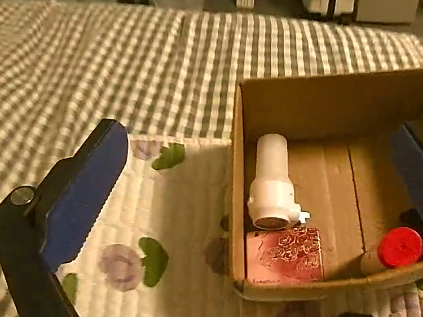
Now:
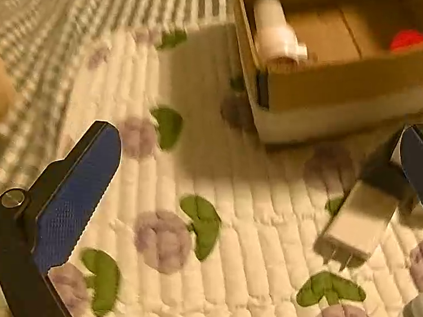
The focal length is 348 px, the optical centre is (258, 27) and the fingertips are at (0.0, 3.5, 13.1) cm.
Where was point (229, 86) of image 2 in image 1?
[218, 225]
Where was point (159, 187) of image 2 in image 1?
out of view
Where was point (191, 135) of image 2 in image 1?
[174, 275]
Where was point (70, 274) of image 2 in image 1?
out of view
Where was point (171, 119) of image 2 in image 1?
[157, 255]
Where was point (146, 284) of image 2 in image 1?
out of view
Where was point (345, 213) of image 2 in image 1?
out of view
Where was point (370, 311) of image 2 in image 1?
out of view
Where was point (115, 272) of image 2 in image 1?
out of view
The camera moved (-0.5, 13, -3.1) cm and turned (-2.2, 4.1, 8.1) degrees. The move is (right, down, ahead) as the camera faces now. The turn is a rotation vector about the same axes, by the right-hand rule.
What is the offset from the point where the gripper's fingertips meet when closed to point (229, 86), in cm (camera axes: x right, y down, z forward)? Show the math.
Match in image 1: (218, 225)
Lens distortion: too large to triangulate
Depth by eye: about 33.3 cm
Right of the camera = (x - centre x) * depth / focal length = (229 - 258) * 33.3 / 348 = -2.8 cm
Down from the camera = (y - centre y) * depth / focal length = (86 - 27) * 33.3 / 348 = 5.6 cm
From the fingertips = (right, down, depth) - fingertips = (-2.8, 5.6, 33.3) - (0.0, 3.5, 13.1) = (-2.8, 2.1, 20.2) cm
Is that point where the fingertips would close? no
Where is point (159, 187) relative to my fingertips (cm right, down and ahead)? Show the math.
Match in image 1: out of view, so can't triangulate
Depth by eye: about 23.7 cm
Right of the camera: about -7.5 cm
Down from the camera: about 12.1 cm
From the fingertips = (right, down, depth) - fingertips = (-7.5, 12.1, 23.7) - (0.0, 3.5, 13.1) = (-7.5, 8.6, 10.6) cm
Is that point where the fingertips would close? no
